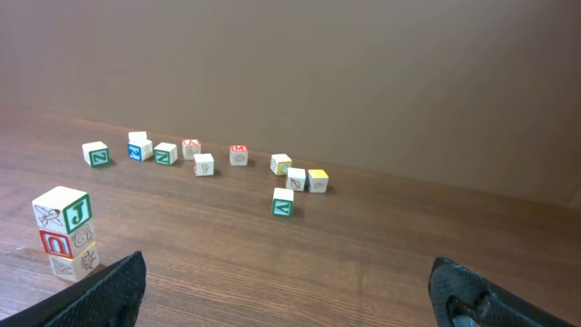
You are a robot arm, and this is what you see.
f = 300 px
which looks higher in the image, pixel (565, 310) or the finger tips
the finger tips
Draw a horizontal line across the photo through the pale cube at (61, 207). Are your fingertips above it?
no
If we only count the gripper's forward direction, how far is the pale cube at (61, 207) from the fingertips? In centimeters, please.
14.3 cm
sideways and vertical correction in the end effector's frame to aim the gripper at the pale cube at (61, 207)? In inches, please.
7.8 in to the left, 2.8 in down
